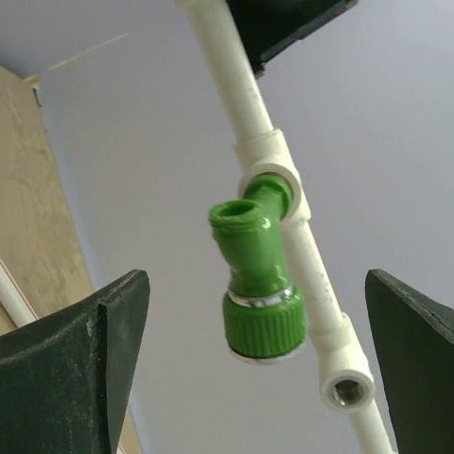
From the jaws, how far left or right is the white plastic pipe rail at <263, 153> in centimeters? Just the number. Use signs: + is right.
0.3

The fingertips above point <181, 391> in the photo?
yes

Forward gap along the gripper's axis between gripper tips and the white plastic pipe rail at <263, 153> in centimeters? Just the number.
11.4

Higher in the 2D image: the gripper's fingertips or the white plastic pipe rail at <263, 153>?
the white plastic pipe rail at <263, 153>

